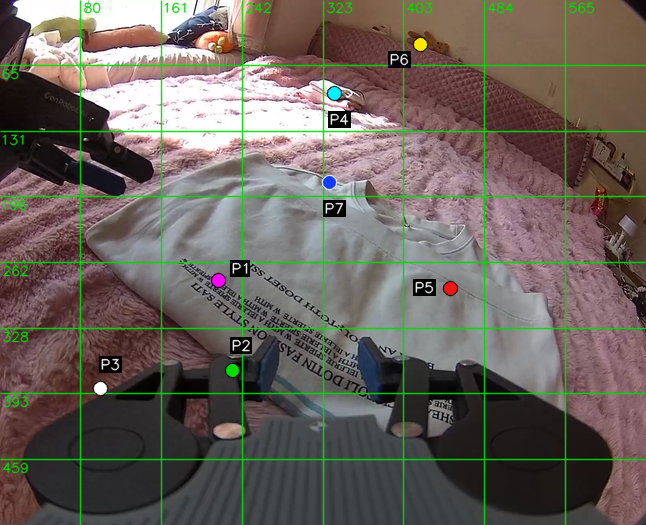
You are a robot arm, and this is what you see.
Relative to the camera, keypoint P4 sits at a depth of 1170 mm.
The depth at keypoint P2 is 85 mm.
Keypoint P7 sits 438 mm from the camera.
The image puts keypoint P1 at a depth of 229 mm.
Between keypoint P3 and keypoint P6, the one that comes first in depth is keypoint P3.
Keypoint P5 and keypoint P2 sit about 282 mm from each other.
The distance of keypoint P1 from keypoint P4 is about 1238 mm.
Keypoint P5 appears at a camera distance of 310 mm.
